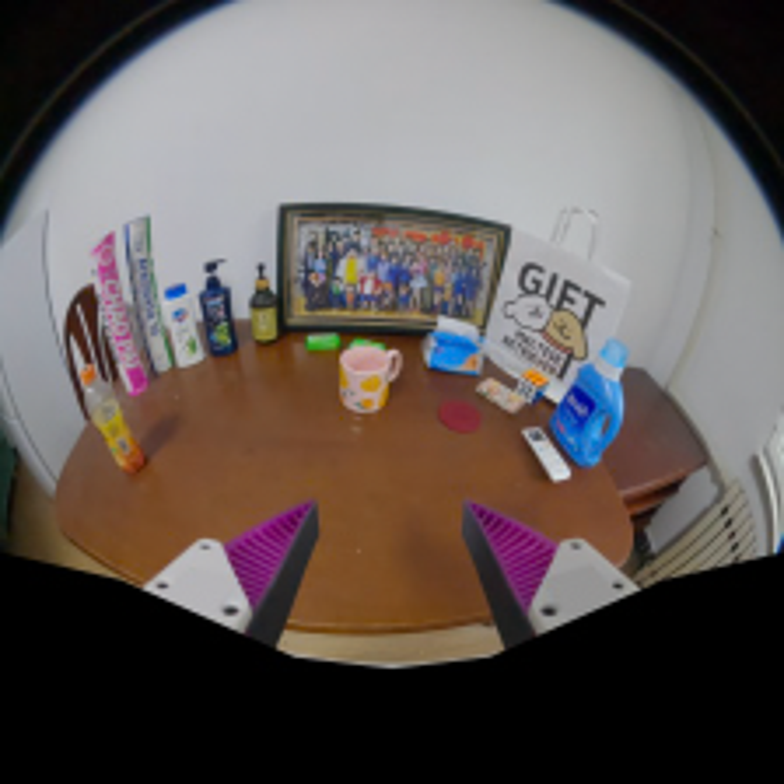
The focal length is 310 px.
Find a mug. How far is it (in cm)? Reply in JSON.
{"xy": [369, 376], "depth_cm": 53.6}
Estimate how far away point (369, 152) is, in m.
0.608
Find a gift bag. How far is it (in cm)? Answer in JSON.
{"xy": [547, 323], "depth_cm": 62.5}
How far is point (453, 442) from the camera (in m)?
0.548
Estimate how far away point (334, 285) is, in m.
0.762
